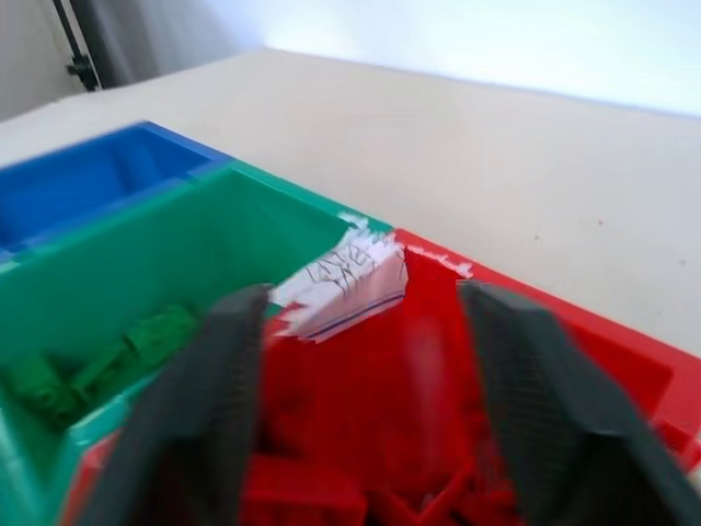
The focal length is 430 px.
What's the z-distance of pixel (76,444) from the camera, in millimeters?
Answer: Roughly 115 millimeters.
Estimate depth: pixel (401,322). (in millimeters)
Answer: 189 millimeters, roughly.
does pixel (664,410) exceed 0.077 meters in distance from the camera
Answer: Yes
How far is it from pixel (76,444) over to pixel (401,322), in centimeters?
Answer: ~12.4 centimeters
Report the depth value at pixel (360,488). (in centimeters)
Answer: Roughly 13.8 centimeters.
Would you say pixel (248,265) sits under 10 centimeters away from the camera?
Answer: No
